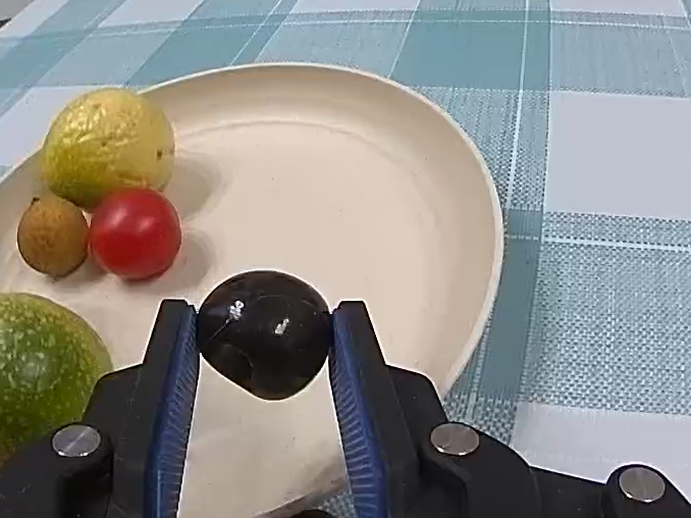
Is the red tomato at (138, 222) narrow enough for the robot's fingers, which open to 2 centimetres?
no

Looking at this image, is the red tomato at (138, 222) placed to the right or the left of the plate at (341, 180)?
left

